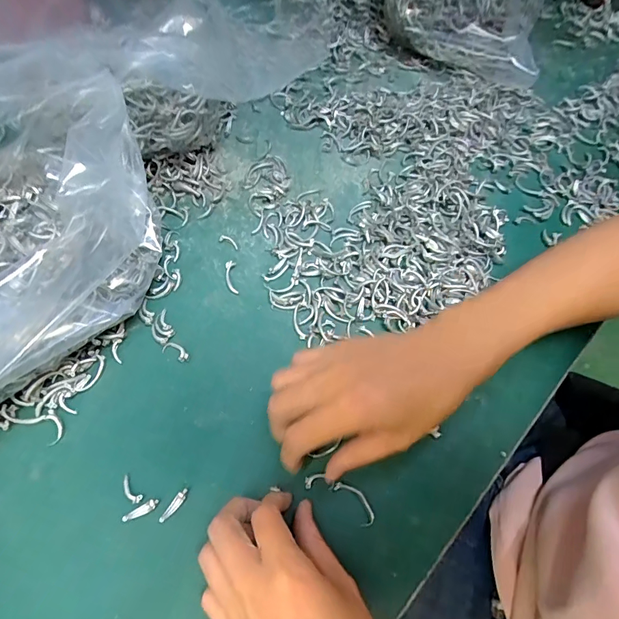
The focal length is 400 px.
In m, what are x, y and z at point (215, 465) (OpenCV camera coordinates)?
(-0.065, 0.107, 0.276)

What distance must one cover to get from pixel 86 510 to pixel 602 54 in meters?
0.786

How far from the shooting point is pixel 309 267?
35.1cm

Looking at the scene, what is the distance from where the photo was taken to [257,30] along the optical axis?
531mm

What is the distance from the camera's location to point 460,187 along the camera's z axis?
1.305 ft

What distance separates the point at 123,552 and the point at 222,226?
0.262 meters

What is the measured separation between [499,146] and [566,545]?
1.249 ft

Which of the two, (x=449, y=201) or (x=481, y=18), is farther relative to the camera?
(x=481, y=18)

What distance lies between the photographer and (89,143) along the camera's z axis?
0.294 m

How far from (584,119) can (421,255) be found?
0.309 metres

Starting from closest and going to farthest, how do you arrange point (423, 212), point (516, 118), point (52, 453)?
point (52, 453), point (423, 212), point (516, 118)

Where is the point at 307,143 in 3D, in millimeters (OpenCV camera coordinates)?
(-2, -178, 428)

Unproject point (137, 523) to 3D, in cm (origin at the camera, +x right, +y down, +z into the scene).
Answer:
(-10.9, 13.5, 25.3)

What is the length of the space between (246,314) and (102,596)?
0.667ft

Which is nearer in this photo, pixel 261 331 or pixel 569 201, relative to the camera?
pixel 261 331

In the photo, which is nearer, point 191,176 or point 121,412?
point 121,412

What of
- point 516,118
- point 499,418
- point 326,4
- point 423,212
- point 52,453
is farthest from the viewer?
point 326,4

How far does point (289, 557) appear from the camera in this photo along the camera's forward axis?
0.663 feet

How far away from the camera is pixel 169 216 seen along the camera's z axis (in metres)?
0.372

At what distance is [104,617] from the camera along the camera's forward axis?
0.232 m

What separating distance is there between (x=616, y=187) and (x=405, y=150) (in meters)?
0.229

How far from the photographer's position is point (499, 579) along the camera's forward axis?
12.59 inches

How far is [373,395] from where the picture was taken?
216 millimetres
